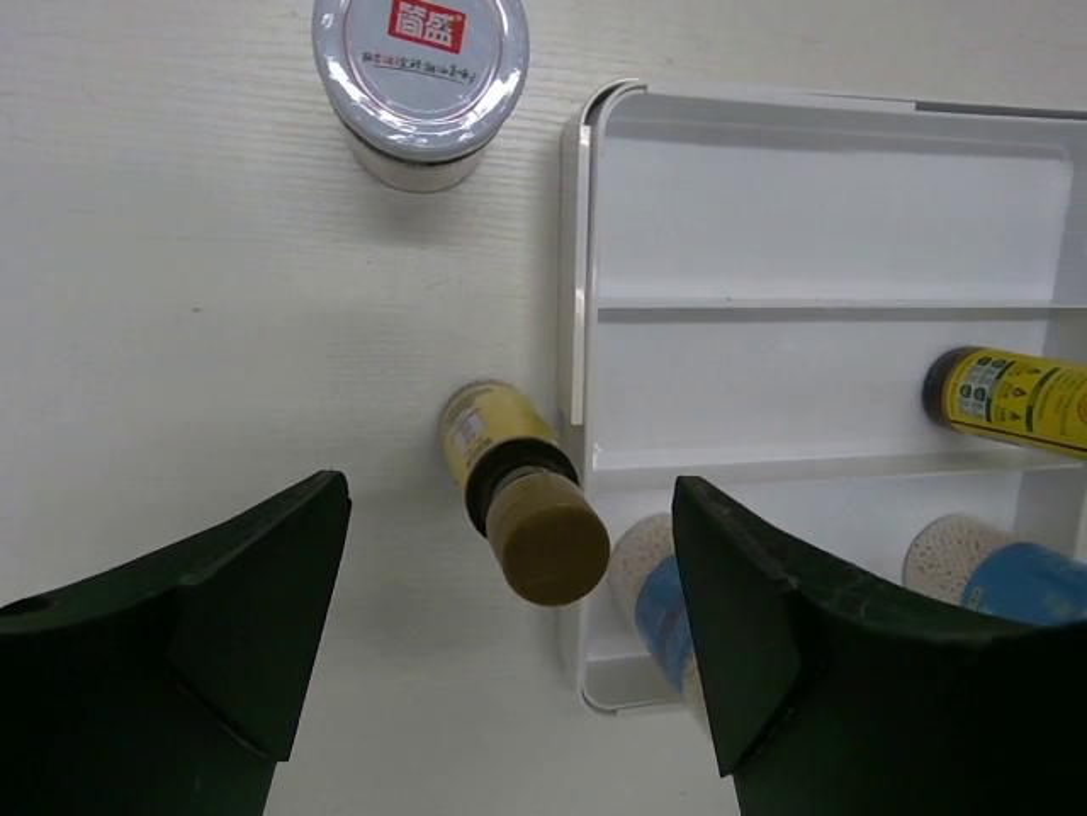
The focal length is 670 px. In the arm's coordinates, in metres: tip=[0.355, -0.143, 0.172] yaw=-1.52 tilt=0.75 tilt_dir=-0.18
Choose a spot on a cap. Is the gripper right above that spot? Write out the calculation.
Cap: pixel (425, 77)
Spot straight below the gripper: (457, 413)
Error right in the picture ≈ -0.013 m
Error up in the picture ≈ 0.106 m
Picture right, in the arm's axes = (cos(yaw), sin(yaw)) = (cos(-1.52), sin(-1.52)) = (0.051, -0.999)
Picture up, in the arm's axes = (-sin(yaw), cos(yaw)) = (0.999, 0.051)
Move = error right · picture right + error up · picture up = -0.013 · (0.051, -0.999) + 0.106 · (0.999, 0.051) = (0.105, 0.018) m
Target = tip + move = (0.355, -0.143) + (0.105, 0.018) = (0.460, -0.125) m
Distance to move = √(0.105² + 0.018²) = 0.107 m
Lined up (within 0.02 m)? 0.107 ≥ 0.02, so no
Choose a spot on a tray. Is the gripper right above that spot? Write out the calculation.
Tray: pixel (778, 250)
Spot straight below the gripper: (457, 413)
Error right in the picture ≈ 0.155 m
Error up in the picture ≈ 0.067 m
Picture right, in the arm's axes = (cos(yaw), sin(yaw)) = (cos(-1.52), sin(-1.52)) = (0.051, -0.999)
Picture up, in the arm's axes = (-sin(yaw), cos(yaw)) = (0.999, 0.051)
Move = error right · picture right + error up · picture up = 0.155 · (0.051, -0.999) + 0.067 · (0.999, 0.051) = (0.075, -0.151) m
Target = tip + move = (0.355, -0.143) + (0.075, -0.151) = (0.430, -0.294) m
Distance to move = √(0.075² + (-0.151)²) = 0.169 m
Lined up (within 0.02 m)? 0.169 ≥ 0.02, so no
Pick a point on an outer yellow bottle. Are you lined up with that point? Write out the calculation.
Outer yellow bottle: pixel (1013, 398)
Spot straight below the gripper: (457, 413)
Error right in the picture ≈ 0.243 m
Error up in the picture ≈ 0.002 m
Picture right, in the arm's axes = (cos(yaw), sin(yaw)) = (cos(-1.52), sin(-1.52)) = (0.051, -0.999)
Picture up, in the arm's axes = (-sin(yaw), cos(yaw)) = (0.999, 0.051)
Move = error right · picture right + error up · picture up = 0.243 · (0.051, -0.999) + 0.002 · (0.999, 0.051) = (0.014, -0.243) m
Target = tip + move = (0.355, -0.143) + (0.014, -0.243) = (0.369, -0.386) m
Distance to move = √(0.014² + (-0.243)²) = 0.243 m
Lined up (within 0.02 m)? 0.243 ≥ 0.02, so no
